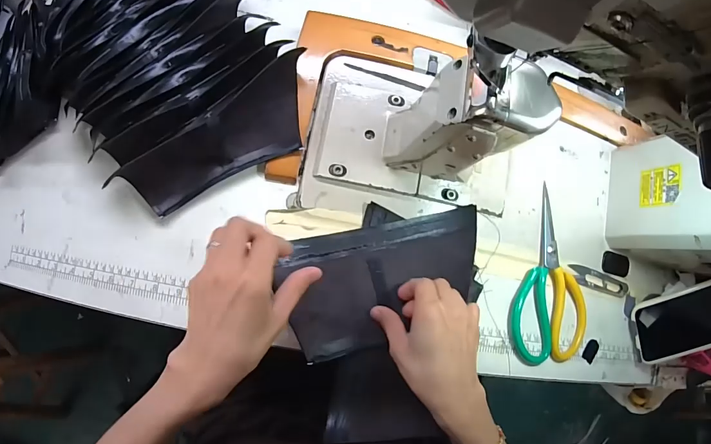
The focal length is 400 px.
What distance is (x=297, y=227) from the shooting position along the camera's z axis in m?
0.372

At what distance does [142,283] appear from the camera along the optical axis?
33.8 centimetres

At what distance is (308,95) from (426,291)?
222 mm

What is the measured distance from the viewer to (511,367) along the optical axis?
14.75 inches

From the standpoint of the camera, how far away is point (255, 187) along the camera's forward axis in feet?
1.226

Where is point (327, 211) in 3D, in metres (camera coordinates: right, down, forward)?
(-0.027, -0.010, 0.377)

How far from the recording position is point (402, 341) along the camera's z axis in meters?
0.312

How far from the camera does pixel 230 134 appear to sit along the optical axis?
357 millimetres

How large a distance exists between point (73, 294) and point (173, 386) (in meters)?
0.180

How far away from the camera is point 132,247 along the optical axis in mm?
343

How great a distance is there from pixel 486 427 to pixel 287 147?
30.6 cm

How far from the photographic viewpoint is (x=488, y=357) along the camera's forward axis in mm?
374

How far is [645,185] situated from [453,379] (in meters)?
0.307

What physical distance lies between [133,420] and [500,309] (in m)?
0.360

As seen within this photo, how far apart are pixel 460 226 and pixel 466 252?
0.088 feet

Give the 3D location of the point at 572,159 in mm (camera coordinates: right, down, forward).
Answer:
(254, -81, 415)

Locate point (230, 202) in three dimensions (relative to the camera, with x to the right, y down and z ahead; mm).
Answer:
(-120, -21, 369)

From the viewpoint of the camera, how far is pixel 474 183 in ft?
1.278
